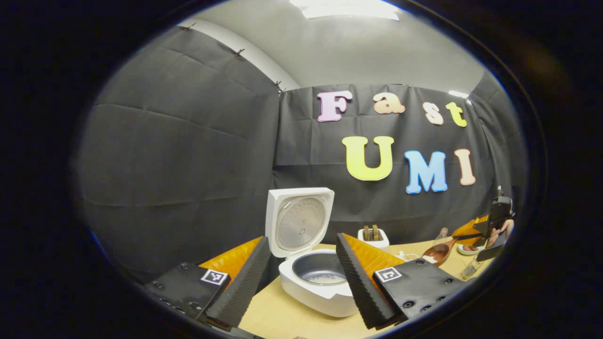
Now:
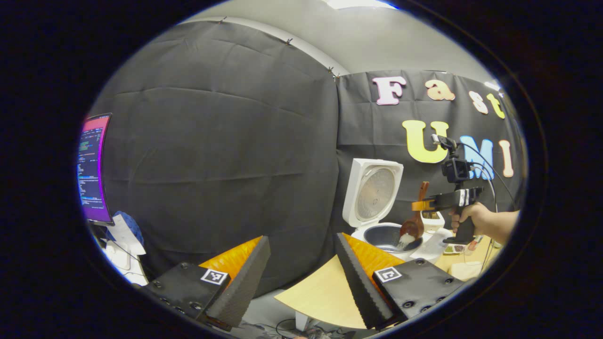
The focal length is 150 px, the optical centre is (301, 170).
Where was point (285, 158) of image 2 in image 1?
[213, 182]
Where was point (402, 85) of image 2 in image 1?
[347, 100]
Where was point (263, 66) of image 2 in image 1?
[201, 80]
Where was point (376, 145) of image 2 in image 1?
[313, 164]
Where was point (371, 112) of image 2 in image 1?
[311, 130]
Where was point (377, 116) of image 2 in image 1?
[316, 133]
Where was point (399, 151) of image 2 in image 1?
[337, 170]
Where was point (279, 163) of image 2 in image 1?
[207, 187]
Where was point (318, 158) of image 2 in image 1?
[251, 180]
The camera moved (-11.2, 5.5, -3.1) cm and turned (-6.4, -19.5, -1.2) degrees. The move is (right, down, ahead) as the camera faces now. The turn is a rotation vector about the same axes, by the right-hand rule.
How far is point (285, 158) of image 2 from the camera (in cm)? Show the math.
Same point in image 1: (213, 182)
Lens distortion: too large to triangulate
Depth by eye ~ 83.7 cm
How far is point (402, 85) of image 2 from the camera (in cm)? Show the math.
Same point in image 1: (347, 100)
Lens distortion: too large to triangulate
Depth by eye ~ 84.4 cm
